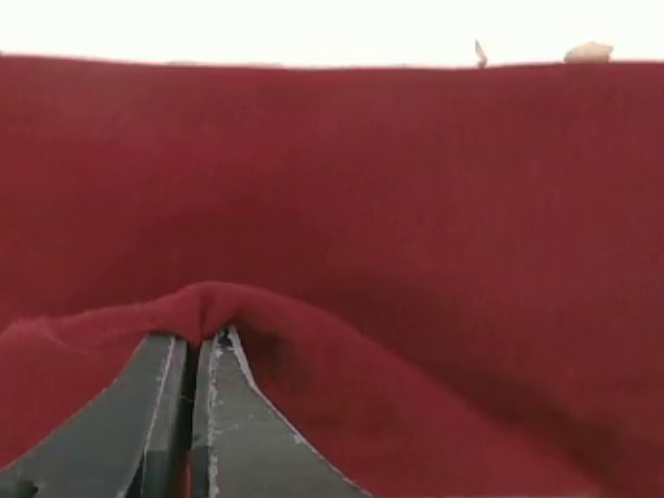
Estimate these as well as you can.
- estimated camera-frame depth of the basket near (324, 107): Basket not found
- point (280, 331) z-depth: 193 millimetres
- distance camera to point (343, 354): 207 millimetres
